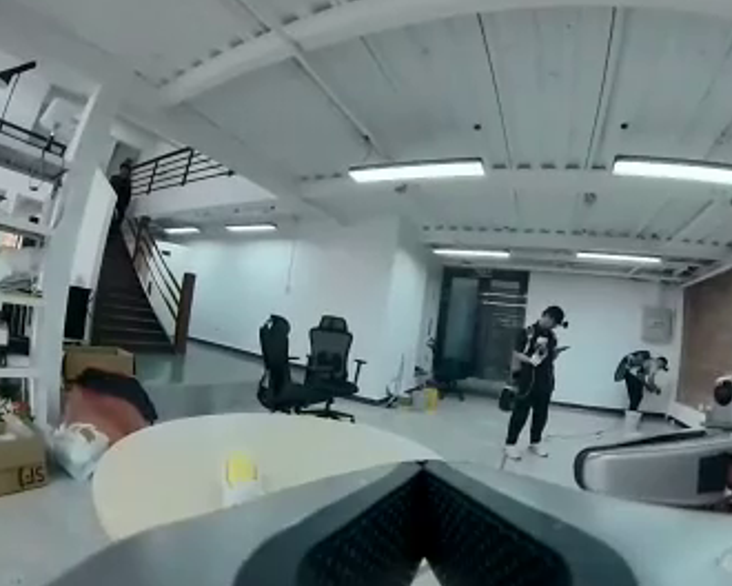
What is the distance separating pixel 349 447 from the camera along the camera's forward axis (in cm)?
110.6

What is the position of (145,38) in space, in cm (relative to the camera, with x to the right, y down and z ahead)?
(-166.1, -183.7, 195.1)

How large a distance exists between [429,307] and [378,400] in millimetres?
1739

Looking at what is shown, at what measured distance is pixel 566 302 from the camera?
16.264 feet

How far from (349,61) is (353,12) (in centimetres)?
53.9

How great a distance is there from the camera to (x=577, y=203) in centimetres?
344.6

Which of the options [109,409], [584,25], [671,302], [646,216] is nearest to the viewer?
[584,25]

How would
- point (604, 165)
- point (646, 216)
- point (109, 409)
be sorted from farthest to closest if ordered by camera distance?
point (646, 216) → point (604, 165) → point (109, 409)

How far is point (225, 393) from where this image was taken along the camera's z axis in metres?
3.65

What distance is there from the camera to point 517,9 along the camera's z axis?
1392 millimetres

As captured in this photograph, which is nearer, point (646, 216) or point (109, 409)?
point (109, 409)

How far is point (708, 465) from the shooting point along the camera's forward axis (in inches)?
3.90

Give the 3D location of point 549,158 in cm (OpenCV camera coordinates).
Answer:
(167.2, -127.8, 273.6)

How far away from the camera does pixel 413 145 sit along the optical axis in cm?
307.4

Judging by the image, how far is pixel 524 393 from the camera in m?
3.03

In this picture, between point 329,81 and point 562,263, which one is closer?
point 329,81

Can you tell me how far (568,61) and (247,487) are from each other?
2565 mm

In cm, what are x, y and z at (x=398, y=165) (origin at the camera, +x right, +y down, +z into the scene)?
(25.2, -106.8, 270.5)

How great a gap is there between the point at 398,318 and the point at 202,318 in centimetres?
363.6

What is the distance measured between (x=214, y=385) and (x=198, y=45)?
3181mm

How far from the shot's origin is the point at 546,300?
199.57 inches

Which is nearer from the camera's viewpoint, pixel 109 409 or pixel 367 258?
pixel 109 409

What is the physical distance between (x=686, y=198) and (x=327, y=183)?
4.19m
